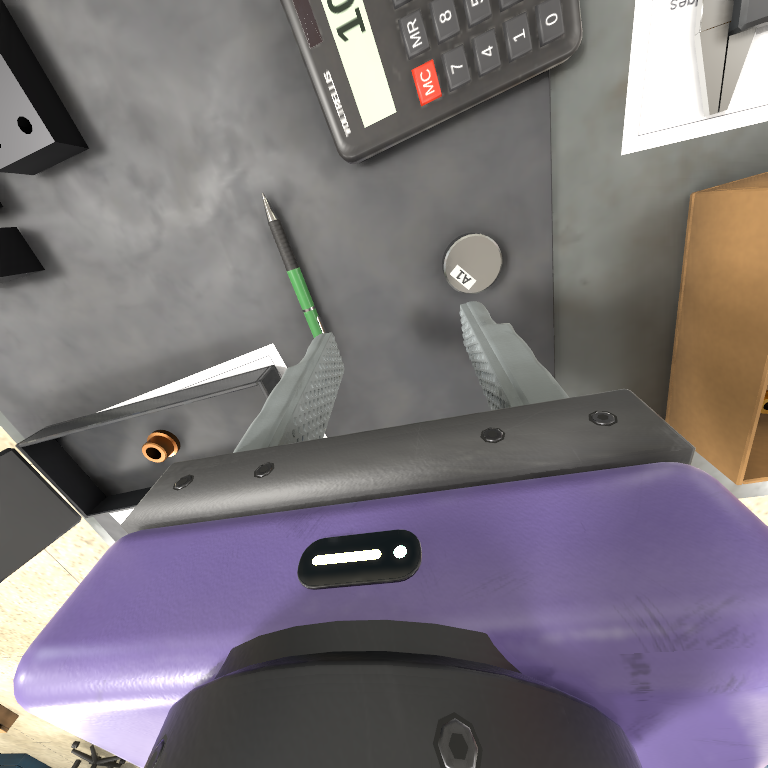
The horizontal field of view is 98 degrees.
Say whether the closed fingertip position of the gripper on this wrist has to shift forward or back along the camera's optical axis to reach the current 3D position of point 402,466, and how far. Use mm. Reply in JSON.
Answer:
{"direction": "back", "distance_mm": 118}

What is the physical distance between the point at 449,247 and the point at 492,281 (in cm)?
3.8

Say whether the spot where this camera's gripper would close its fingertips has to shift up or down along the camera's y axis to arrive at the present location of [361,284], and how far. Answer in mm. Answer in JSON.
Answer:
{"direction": "up", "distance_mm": 52}

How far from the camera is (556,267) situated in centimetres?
24.6

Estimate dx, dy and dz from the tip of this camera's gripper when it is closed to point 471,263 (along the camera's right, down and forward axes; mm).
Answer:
(52, -58, 47)

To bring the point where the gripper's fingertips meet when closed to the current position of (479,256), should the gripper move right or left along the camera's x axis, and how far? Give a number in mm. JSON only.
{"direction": "right", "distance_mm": 57}

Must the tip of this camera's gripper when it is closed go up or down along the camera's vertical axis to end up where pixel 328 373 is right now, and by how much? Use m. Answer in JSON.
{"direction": "down", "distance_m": 0.020}

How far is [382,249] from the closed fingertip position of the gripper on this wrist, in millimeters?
96

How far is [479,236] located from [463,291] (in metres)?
0.04

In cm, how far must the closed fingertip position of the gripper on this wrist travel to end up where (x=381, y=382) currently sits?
11.4

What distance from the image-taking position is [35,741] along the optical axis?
11.595 feet

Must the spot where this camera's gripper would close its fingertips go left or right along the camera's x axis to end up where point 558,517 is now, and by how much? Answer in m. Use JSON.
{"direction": "right", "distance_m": 0.017}

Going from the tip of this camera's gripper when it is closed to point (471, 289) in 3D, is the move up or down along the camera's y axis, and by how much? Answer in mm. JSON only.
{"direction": "up", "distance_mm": 43}

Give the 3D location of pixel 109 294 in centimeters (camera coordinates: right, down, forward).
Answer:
(-22.4, -7.3, 27.3)

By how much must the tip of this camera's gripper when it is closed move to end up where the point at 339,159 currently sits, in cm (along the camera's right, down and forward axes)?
(-3.8, -12.4, 3.7)

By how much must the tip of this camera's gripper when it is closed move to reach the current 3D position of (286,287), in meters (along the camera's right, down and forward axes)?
(-0.085, -0.051, 0.078)

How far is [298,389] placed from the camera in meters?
0.13

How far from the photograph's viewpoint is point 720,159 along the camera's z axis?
212mm

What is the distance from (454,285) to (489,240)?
1.42 inches

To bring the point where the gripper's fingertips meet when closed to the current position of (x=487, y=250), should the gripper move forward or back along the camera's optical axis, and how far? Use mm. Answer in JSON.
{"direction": "forward", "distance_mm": 43}
